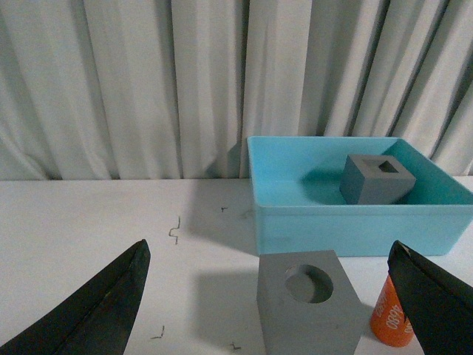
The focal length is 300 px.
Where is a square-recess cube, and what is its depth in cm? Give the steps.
Location: (373, 179)
Edges: (341, 178), (415, 181)
Span in pixels = sqrt((415 - 341)**2 + (181 - 178)**2) = 74 px
Actual span ~ 12.8 cm
Depth = focal length * actual span / span in pixels = 300 * 12.8 / 74 = 51.9 cm
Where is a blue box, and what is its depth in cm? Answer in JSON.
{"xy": [299, 217], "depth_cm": 39.3}
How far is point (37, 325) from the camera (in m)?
0.06
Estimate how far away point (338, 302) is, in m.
0.29
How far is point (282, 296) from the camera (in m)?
0.29
